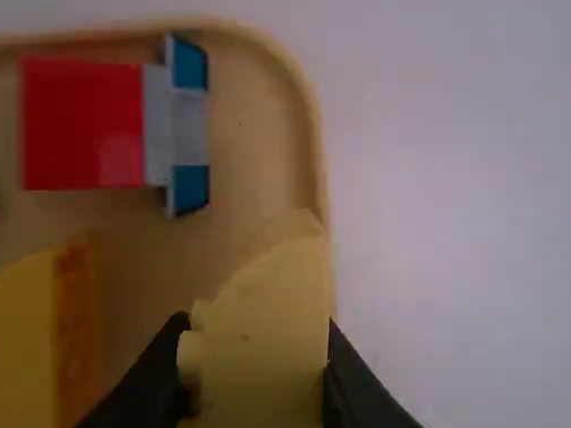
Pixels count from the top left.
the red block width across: 2.8 cm
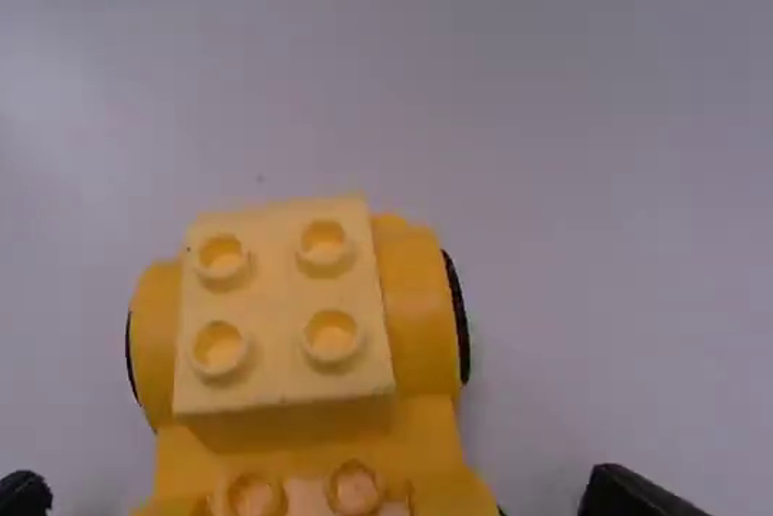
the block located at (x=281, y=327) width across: 3.1 cm
